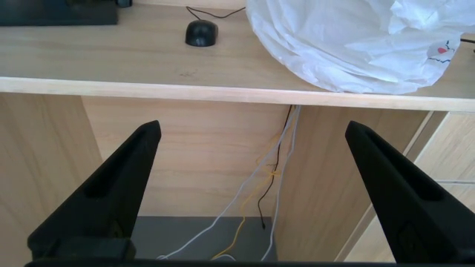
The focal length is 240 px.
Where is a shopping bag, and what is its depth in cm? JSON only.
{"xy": [356, 37], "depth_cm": 23.8}
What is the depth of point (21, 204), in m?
0.55
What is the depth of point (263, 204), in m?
1.05
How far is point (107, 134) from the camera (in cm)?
83.8
